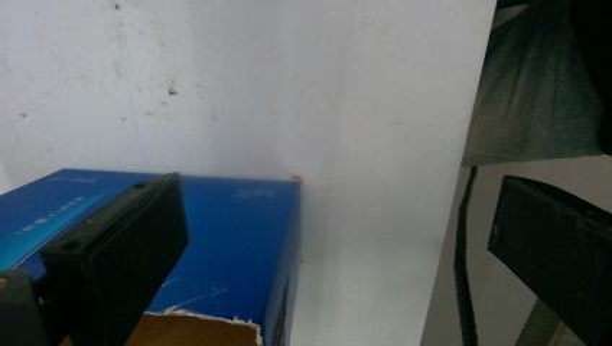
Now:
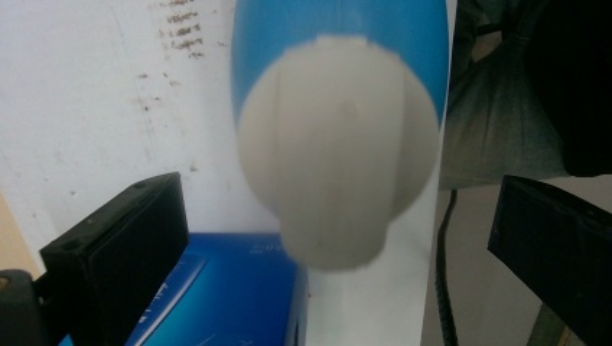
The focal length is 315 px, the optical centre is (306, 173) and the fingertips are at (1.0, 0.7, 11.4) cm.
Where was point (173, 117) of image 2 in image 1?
[151, 21]
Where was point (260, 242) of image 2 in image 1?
[248, 187]
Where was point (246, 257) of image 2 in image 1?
[230, 203]
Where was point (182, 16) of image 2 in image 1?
out of view
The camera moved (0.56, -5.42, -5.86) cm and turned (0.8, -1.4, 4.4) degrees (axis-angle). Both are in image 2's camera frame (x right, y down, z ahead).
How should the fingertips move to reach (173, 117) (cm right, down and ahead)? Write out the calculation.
In image 1: (151, 21)
Lens distortion: small
With the camera's turn undone = (151, 21) rotated by (-0.8, 1.4, -4.4) degrees = (151, 40)
Shift in y = 40 - 117 = -77 px
Pixels from centre = 40 - 173 = -133 px
Depth = (focal length * move down - pixels from centre * move ahead) / shift = (315 * (-5.42) - (-133) * (-5.86)) / (-77) = (-1707.3 - 779.38) / (-77) = -2486.68 / (-77) = 32.3 cm
Right of the camera = (x - centre x) * depth / focal length = (173 - 306) * 32.3 / 315 = -13.6 cm
Down from the camera = (y - centre y) * depth / focal length = (117 - 173) * 32.3 / 315 = -5.7 cm
Offset = (right, down, depth) - fingertips = (-13.6, -5.7, 32.3) - (1.0, 0.7, 11.4) = (-14.6, -6.4, 20.9) cm
Is that point where the fingertips would close? no
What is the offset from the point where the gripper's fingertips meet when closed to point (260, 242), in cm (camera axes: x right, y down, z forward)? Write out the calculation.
In image 1: (248, 187)
Lens distortion: small
With the camera's turn undone = (248, 187) rotated by (-0.8, 1.4, -4.4) degrees = (257, 195)
Shift in y = 195 - 242 = -47 px
Pixels from centre = 195 - 173 = 22 px
Depth = (focal length * move down - pixels from centre * move ahead) / shift = (315 * (-5.42) - 22 * (-5.86)) / (-47) = (-1707.3 - (-128.92)) / (-47) = -1578.38 / (-47) = 33.6 cm
Right of the camera = (x - centre x) * depth / focal length = (260 - 306) * 33.6 / 315 = -4.9 cm
Down from the camera = (y - centre y) * depth / focal length = (242 - 173) * 33.6 / 315 = 7.4 cm
Offset = (right, down, depth) - fingertips = (-4.9, 7.4, 33.6) - (1.0, 0.7, 11.4) = (-5.9, 6.7, 22.2) cm
Is that point where the fingertips would close? no
